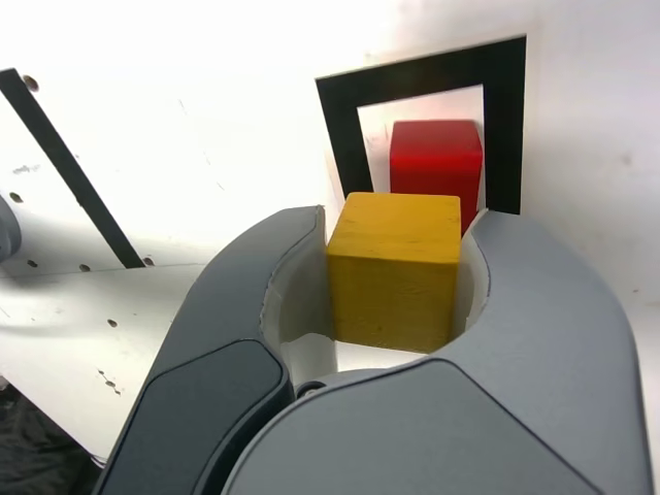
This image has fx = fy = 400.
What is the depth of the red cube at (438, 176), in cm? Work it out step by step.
Physical size ~ 3.9 cm
Edges: (390, 176), (480, 176)
Size in pixels = 480 - 390 = 90 px
Distance = focal length * physical size / size in pixels = 400 * 3.9 / 90 = 17.3 cm
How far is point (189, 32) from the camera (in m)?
0.200
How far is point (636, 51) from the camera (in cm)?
17.1
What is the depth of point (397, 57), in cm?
18.9
